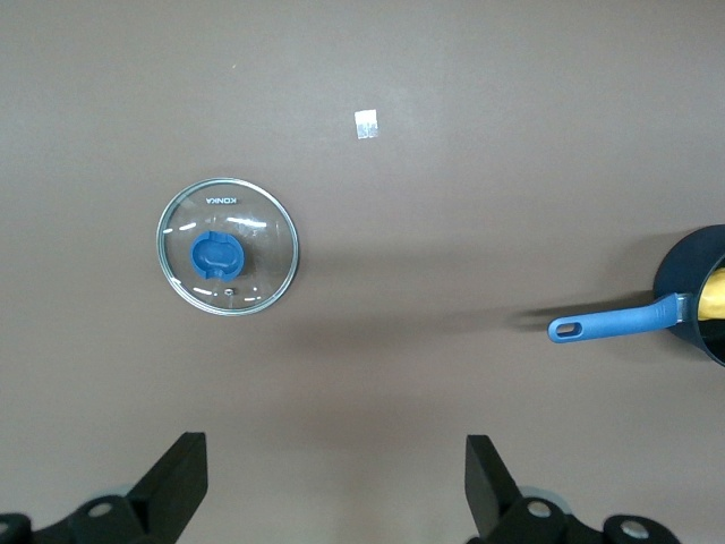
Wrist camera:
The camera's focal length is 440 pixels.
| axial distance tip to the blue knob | 35cm |
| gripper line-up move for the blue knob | left by 16cm, up by 6cm |
